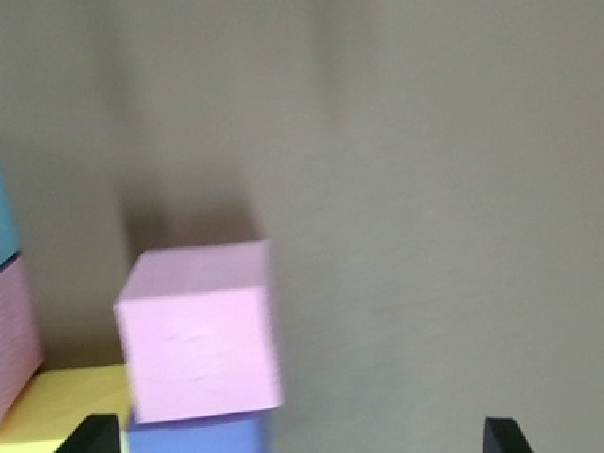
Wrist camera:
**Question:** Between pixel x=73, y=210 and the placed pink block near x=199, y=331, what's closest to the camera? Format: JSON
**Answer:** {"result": "placed pink block near x=199, y=331"}

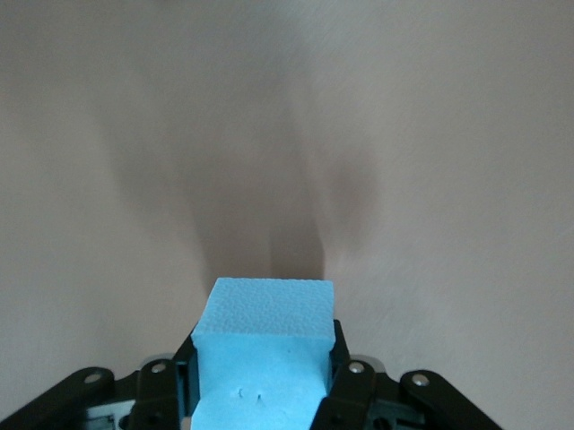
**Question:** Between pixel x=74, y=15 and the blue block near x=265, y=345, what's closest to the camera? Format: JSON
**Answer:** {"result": "blue block near x=265, y=345"}

